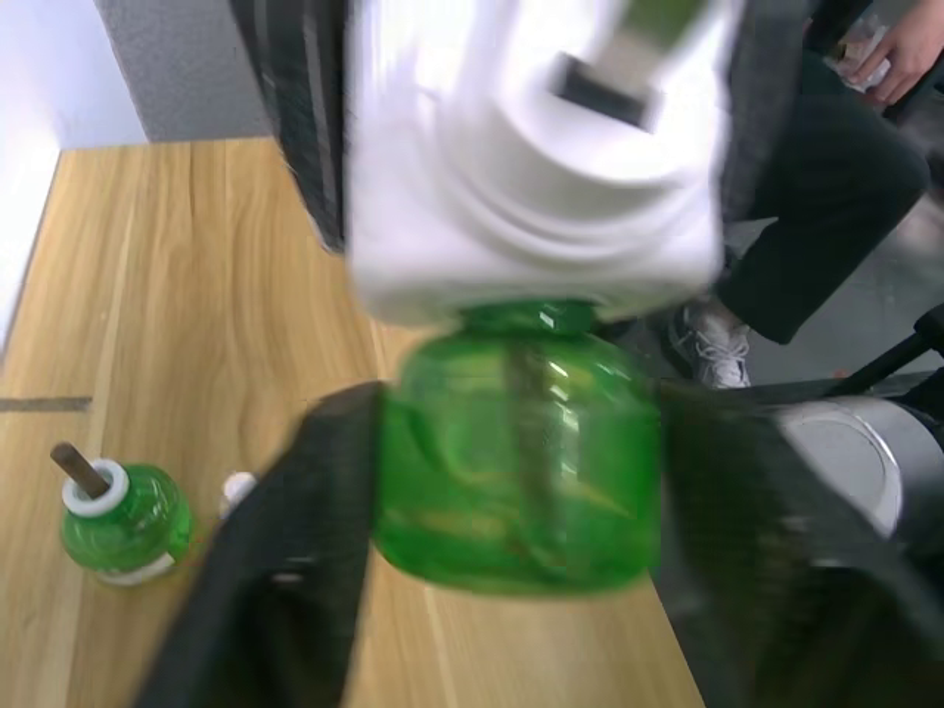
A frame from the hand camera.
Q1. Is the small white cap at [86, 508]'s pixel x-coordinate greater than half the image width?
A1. no

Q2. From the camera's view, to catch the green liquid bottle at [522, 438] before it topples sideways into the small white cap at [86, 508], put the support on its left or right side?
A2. left

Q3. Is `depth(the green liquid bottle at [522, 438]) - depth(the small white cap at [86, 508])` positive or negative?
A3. negative

